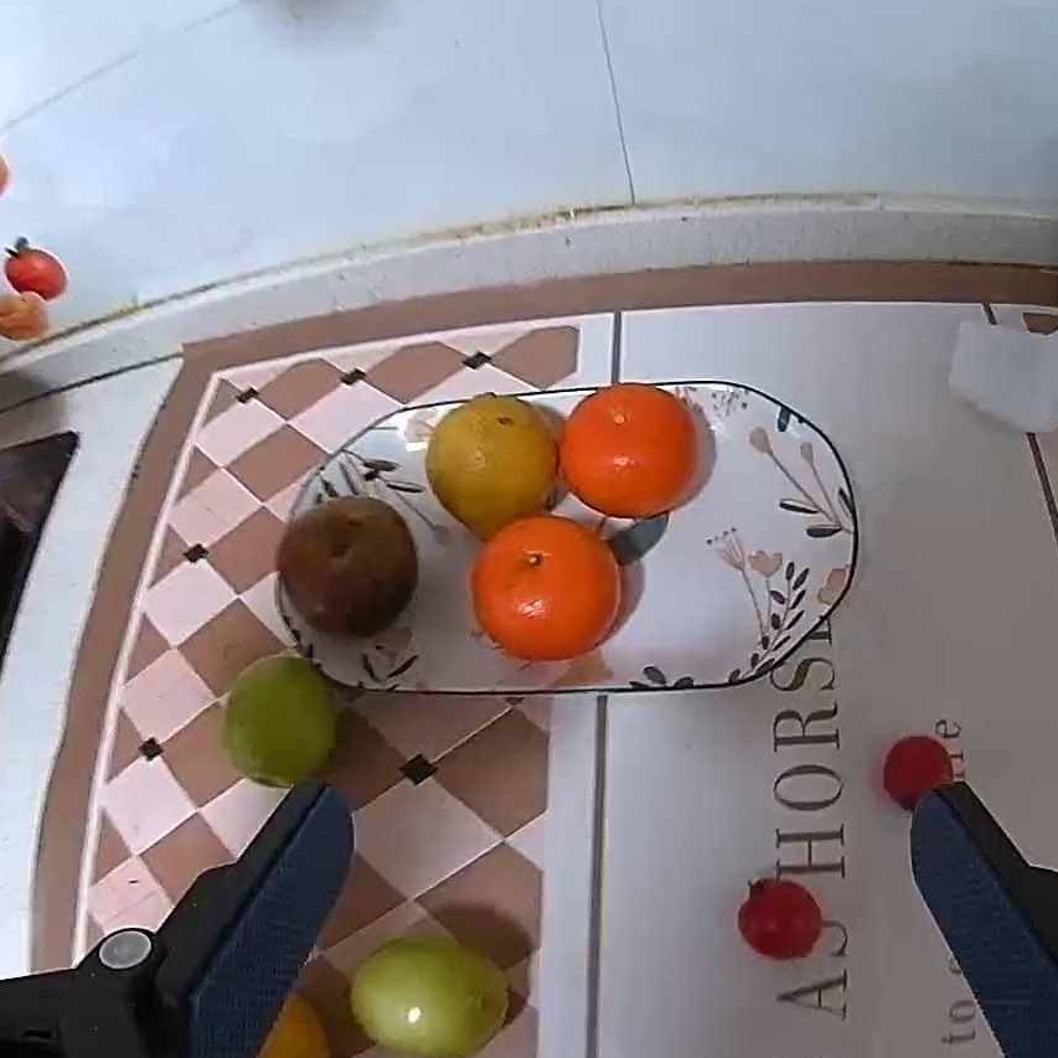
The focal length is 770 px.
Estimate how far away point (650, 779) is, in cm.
31.2
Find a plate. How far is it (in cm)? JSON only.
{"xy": [727, 579], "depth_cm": 33.9}
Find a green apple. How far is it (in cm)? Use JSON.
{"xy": [423, 999], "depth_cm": 23.8}
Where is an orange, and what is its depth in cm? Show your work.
Location: (547, 573)
Edge pixels: (471, 588), (620, 588)
Span in pixels = 620 - 471 = 149 px
True span ≈ 6.0 cm
Depth = focal length × true span / span in pixels = 770 × 6.0 / 149 = 31.0 cm
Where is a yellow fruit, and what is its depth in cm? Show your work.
Location: (493, 457)
Edge pixels: (433, 490), (553, 432)
Span in pixels = √((553 - 433)² + (490 - 432)²) = 133 px
True span ≈ 5.8 cm
Depth = focal length × true span / span in pixels = 770 × 5.8 / 133 = 33.6 cm
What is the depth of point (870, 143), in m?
0.363
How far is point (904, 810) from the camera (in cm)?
29.0
